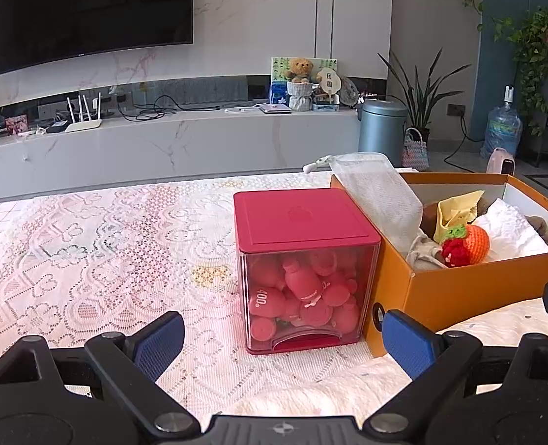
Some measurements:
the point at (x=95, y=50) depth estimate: 62.7 in
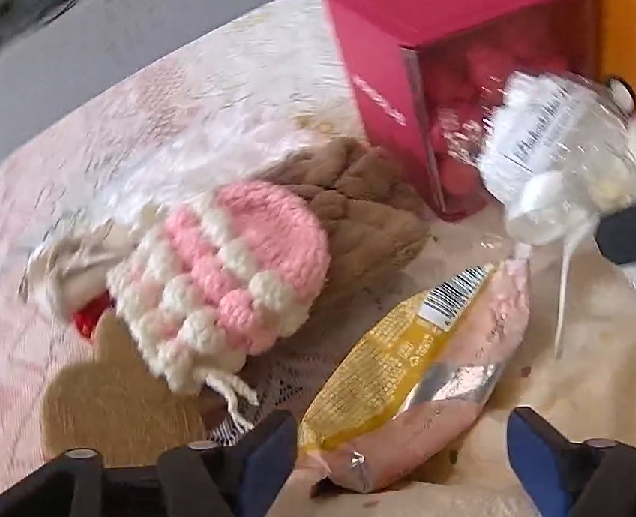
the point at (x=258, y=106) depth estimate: 18.5 in
